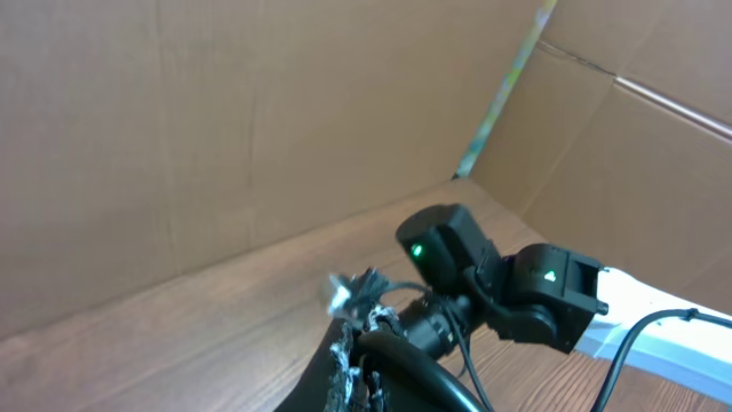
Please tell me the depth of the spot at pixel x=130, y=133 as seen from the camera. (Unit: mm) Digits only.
497
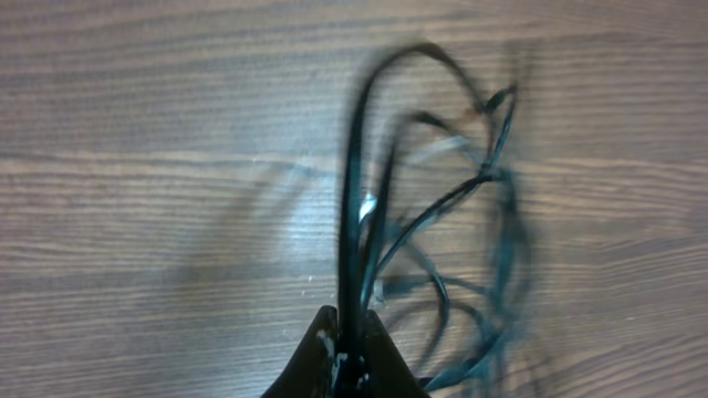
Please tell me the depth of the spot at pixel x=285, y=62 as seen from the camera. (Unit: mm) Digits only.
249
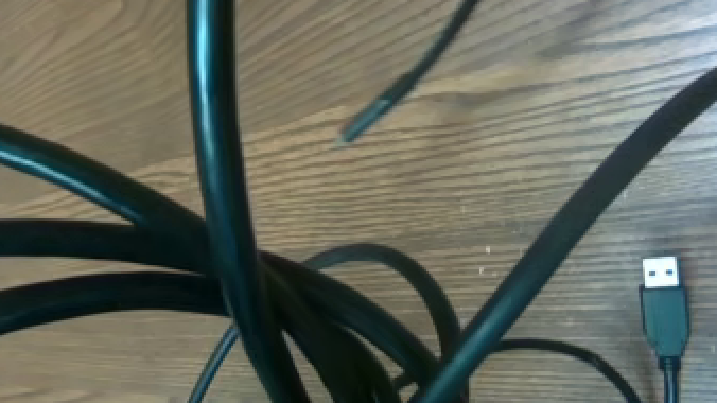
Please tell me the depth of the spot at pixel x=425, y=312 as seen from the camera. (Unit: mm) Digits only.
364
